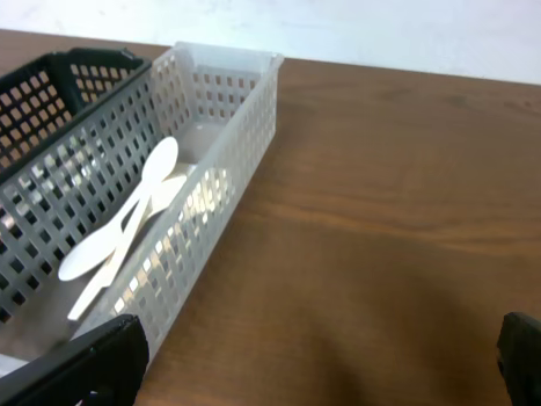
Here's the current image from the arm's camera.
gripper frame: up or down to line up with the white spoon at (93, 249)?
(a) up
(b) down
b
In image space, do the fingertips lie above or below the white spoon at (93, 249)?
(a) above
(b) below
b
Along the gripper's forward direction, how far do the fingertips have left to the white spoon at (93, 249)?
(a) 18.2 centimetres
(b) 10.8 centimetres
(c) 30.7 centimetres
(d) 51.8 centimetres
a
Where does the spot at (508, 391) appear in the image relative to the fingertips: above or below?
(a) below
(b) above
a
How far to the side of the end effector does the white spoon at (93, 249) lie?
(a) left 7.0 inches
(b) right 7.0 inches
a
